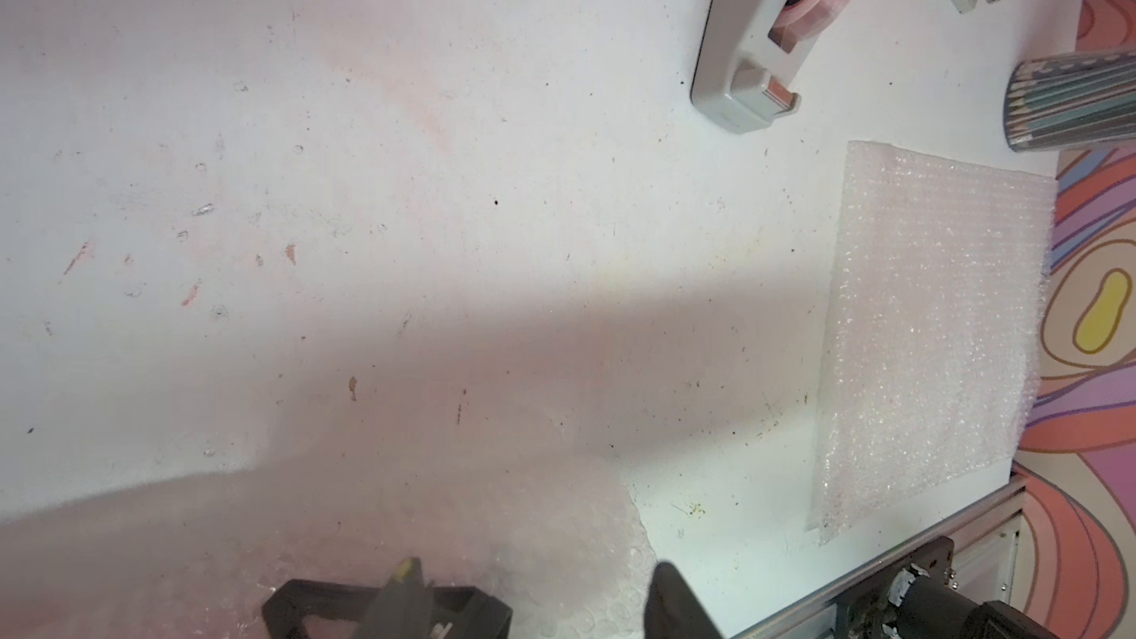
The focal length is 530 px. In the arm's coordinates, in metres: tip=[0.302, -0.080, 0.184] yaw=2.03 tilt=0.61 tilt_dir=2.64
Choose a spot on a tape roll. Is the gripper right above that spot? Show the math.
Tape roll: at (810, 14)
Where the gripper would land: (343, 365)
Error right in the picture ≈ 0.242 m
Error up in the picture ≈ 0.162 m
Picture right, in the arm's axes = (cos(yaw), sin(yaw)) = (cos(2.03), sin(2.03)) = (-0.443, 0.896)
Picture up, in the arm's axes = (-sin(yaw), cos(yaw)) = (-0.896, -0.443)
Move = error right × picture right + error up × picture up = 0.242 × (-0.443, 0.896) + 0.162 × (-0.896, -0.443) = (-0.252, 0.145) m
New position = tip + move = (0.302, -0.080) + (-0.252, 0.145) = (0.050, 0.065) m
Length of the move = √((-0.252)² + 0.145²) = 0.291 m
Lined up (within 0.02 m)? 0.291 ≥ 0.02, so no
